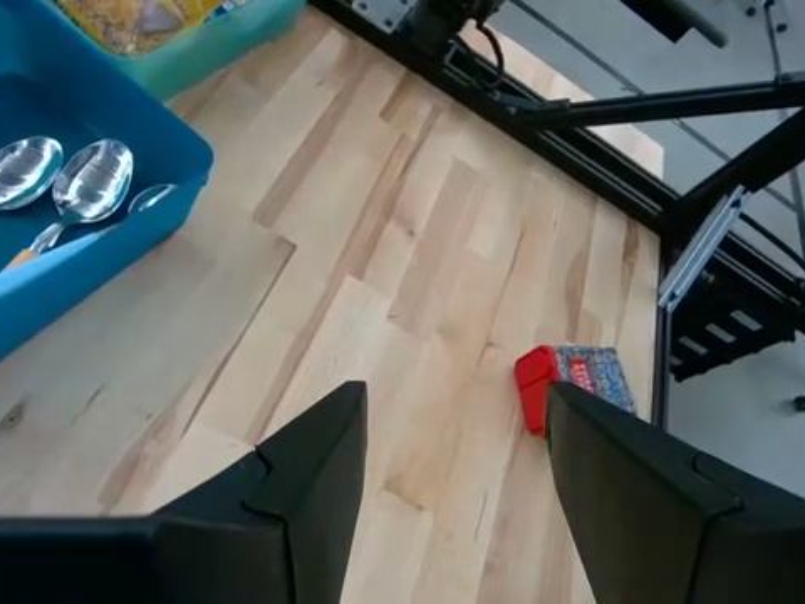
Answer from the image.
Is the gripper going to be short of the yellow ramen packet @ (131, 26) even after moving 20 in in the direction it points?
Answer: No
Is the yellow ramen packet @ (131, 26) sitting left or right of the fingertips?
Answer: Left
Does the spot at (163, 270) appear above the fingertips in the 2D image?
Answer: Yes
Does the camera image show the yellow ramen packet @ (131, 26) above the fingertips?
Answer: Yes
